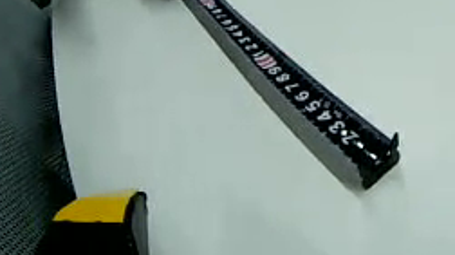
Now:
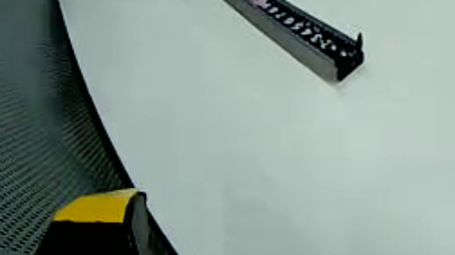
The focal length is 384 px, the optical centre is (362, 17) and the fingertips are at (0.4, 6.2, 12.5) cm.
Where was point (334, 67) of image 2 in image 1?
[359, 173]
